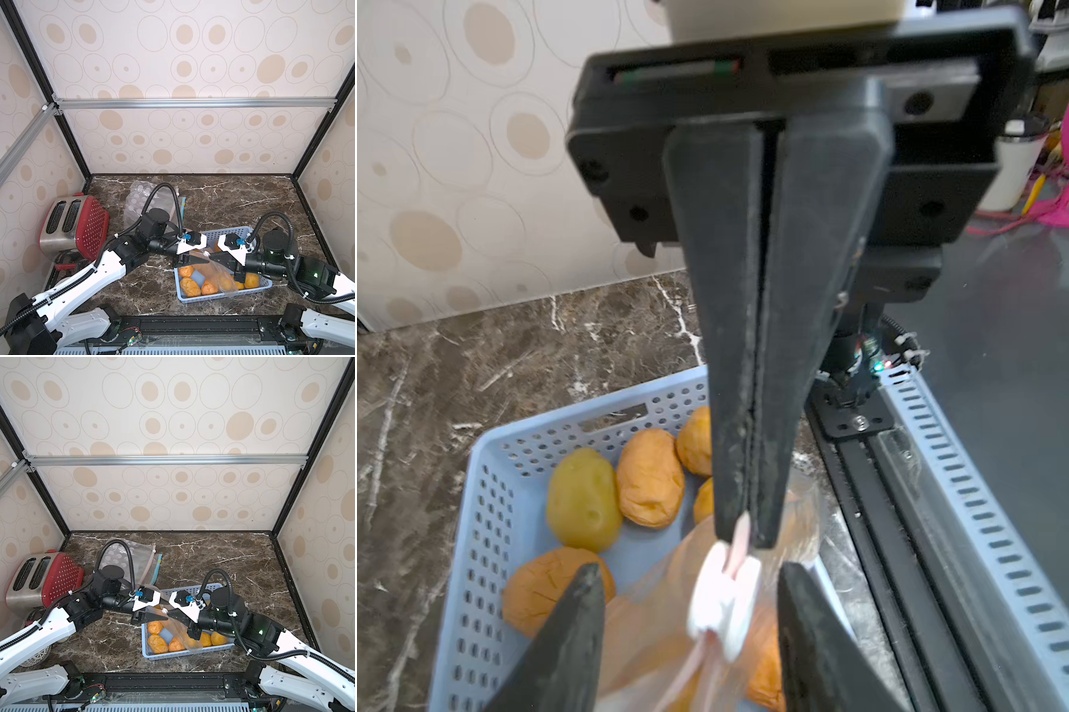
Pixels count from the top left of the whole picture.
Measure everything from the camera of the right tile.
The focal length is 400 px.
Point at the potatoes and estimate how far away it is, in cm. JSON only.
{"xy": [650, 477], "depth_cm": 35.5}
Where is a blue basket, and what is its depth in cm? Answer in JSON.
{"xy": [495, 493], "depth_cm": 37.0}
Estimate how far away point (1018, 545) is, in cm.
32.0
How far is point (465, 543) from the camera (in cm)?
30.9
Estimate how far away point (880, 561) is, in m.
0.33
